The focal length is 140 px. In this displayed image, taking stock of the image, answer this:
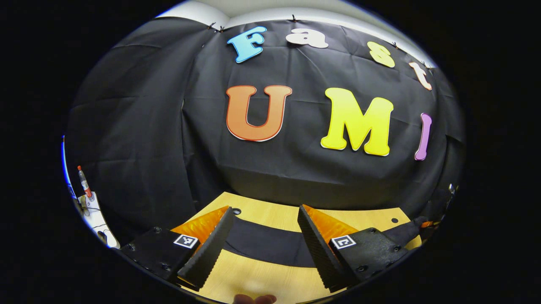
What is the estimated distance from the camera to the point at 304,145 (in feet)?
1.849

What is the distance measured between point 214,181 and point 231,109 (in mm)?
477

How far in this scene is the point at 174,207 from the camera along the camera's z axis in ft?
2.109

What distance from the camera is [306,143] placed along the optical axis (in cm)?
56.1

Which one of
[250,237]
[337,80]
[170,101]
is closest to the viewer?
[250,237]

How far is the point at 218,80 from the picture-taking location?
1.980 ft

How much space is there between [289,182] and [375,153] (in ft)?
1.454

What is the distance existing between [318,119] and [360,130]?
20.3 cm

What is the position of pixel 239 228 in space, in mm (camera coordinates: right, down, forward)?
(-119, 324, 446)

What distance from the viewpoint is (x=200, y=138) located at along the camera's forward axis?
0.659 metres

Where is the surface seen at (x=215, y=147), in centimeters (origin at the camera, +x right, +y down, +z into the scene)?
(-28.1, -4.1, 66.2)

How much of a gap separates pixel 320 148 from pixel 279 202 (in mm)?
369

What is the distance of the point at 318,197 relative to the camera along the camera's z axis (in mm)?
602

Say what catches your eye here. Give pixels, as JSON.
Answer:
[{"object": "light wooden table", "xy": [262, 278]}, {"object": "red-capped bottle", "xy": [84, 181]}]

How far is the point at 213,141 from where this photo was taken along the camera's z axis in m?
0.655

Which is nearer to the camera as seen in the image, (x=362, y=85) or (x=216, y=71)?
(x=362, y=85)

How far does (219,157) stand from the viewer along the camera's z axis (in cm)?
67.0

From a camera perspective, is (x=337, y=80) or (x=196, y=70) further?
(x=196, y=70)
